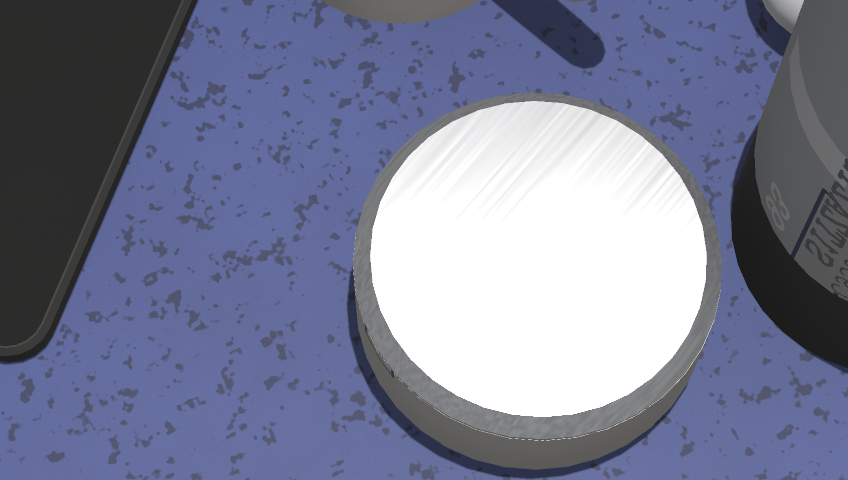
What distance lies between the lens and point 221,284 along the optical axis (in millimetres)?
528

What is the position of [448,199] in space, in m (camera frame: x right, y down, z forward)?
(0.006, -0.009, 0.498)

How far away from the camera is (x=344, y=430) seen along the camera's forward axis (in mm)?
515

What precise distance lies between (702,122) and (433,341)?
10.3 cm

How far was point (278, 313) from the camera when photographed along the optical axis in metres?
0.525

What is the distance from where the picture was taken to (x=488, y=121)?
0.505 meters

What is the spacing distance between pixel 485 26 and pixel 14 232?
5.12 inches

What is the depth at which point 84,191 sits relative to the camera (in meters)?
0.527

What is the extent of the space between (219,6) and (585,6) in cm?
9.4

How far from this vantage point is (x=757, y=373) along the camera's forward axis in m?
0.520

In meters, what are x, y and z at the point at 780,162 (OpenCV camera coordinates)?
(0.077, -0.017, 0.469)

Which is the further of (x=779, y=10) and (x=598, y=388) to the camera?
(x=779, y=10)

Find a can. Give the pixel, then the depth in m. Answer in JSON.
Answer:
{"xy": [535, 279], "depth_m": 0.491}

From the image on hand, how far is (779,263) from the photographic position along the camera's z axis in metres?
0.498

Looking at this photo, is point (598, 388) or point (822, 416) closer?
point (598, 388)

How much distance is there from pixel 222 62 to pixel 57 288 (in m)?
0.074

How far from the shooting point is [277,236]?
1.746ft
